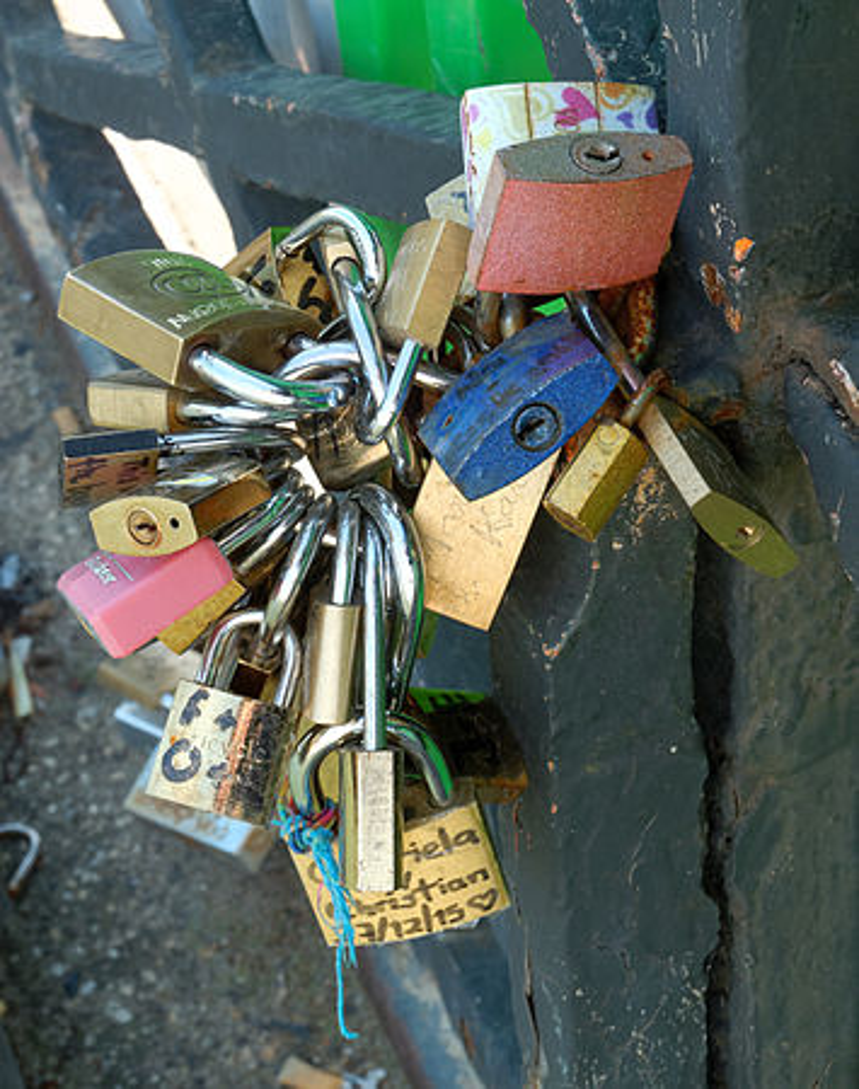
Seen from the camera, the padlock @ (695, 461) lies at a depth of thirty-one centimetres.
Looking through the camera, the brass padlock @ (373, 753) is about thirty-four centimetres away.
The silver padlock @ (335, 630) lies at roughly thirty-three centimetres from the camera.
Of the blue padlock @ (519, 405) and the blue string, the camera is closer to the blue padlock.
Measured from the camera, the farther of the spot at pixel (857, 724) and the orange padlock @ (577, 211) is the spot at pixel (857, 724).
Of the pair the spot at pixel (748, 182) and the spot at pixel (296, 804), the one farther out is the spot at pixel (296, 804).
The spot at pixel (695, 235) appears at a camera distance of thirty-three centimetres.
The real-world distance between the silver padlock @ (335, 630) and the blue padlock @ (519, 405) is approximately six centimetres.
